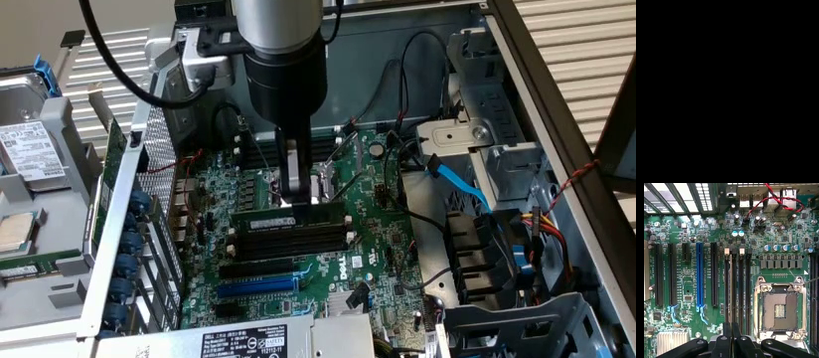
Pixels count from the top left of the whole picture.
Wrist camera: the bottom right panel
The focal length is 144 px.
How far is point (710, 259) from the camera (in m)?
0.207
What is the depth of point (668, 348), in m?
0.207
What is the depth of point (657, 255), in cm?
20.5
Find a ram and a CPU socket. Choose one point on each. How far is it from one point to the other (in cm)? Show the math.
Ram: at (730, 292), depth: about 21.0 cm
CPU socket: at (780, 310), depth: about 21.0 cm
Offset in the image plane: about 7.7 cm
Depth offset = 21.0 - 21.0 = 0.0 cm
Straight-line distance = sqrt(offset in the image plane^2 + depth offset^2) = sqrt(7.7^2 + 0.0^2) = 7.7 cm
